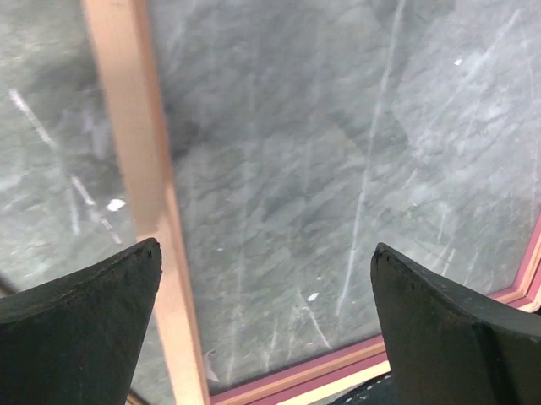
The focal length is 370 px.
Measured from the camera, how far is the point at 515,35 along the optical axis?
0.697 ft

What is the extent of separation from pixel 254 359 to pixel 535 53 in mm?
276

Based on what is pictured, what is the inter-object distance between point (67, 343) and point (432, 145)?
0.717ft

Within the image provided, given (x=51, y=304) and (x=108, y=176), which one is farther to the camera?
(x=108, y=176)

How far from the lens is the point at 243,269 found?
0.718 ft

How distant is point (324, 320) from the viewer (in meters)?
0.266

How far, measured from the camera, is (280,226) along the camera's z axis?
0.214 m

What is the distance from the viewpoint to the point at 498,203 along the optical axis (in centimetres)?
27.9

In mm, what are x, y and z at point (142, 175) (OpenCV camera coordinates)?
(-48, -10, 139)

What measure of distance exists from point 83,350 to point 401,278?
0.295ft

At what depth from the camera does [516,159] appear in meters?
0.263

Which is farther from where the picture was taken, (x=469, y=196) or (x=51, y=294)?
(x=469, y=196)

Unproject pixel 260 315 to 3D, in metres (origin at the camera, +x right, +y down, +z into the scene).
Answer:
(-0.006, 0.075, 0.241)

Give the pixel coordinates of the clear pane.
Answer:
(329, 153)

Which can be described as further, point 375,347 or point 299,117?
point 375,347

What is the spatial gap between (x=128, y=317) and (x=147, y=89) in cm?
7.6

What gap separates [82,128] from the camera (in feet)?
0.510

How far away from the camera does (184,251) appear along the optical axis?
19.7 cm
